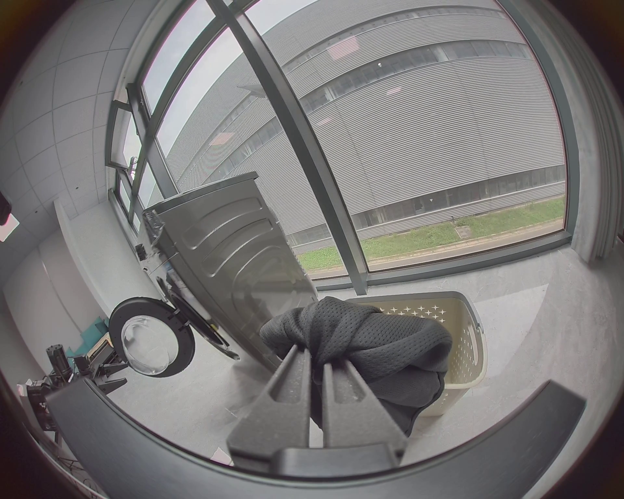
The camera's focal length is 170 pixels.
From where the picture was taken, the surface at column 292, row 124 is about 25.1 inches away.
Along the camera's viewing axis, the surface at column 208, row 110 is 33.5 inches out.
The scene depth at the surface at column 289, row 305 is 23.3 inches.
